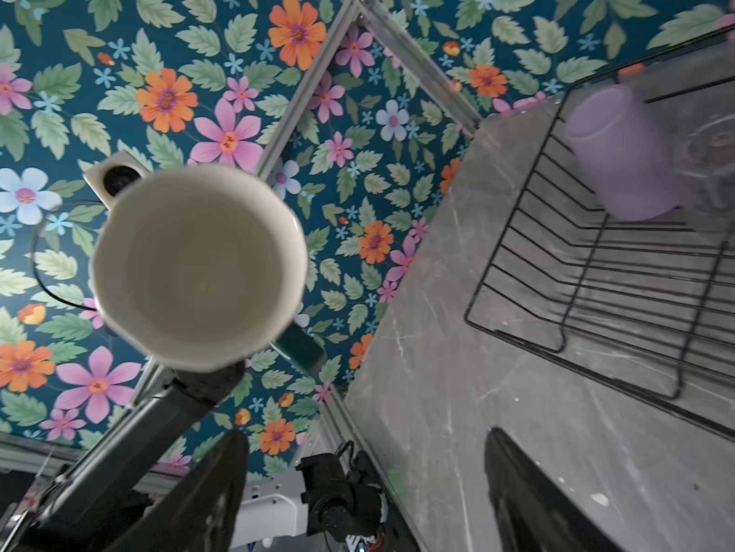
What is the true 3D distance from the lilac tumbler at pixel (621,146) to the rack at pixel (673,300)? Answer in centimetres. A rough figure will do.
=> 16 centimeters
What's the span of the lilac tumbler along its longest direction? Answer in centimetres. A rough figure will do.
=> 14 centimeters
Quick one: depth of the rack? Answer in centimetres. A rough figure will do.
=> 32 centimeters
I'd like the distance from the camera to the lilac tumbler. Answer in centimetres. A rough figure will do.
=> 30 centimeters
